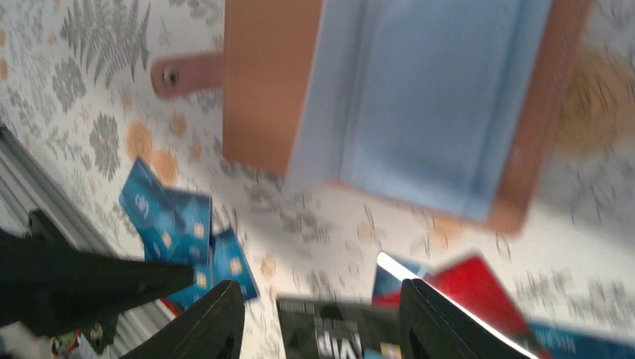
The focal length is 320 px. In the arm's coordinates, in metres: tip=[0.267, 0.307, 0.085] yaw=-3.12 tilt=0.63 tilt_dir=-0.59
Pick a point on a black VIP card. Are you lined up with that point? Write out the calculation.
Black VIP card: at (332, 330)
Spot straight below the gripper: (405, 237)
Offset right in the picture ~ -0.042 m
Offset up in the picture ~ -0.062 m
Picture right, in the arm's axes = (cos(yaw), sin(yaw)) = (cos(-3.12), sin(-3.12)) = (-1.000, -0.022)
Picture up, in the arm's axes = (-sin(yaw), cos(yaw)) = (0.022, -1.000)
Move = offset right * picture right + offset up * picture up = -0.042 * (-1.000, -0.022) + (-0.062) * (0.022, -1.000) = (0.041, 0.063) m
Goal = tip + move = (0.267, 0.307) + (0.041, 0.063) = (0.308, 0.370) m
Distance to move = sqrt(0.041**2 + 0.063**2) = 0.075 m
Lined up (within 0.02 m)? 0.075 >= 0.02, so no
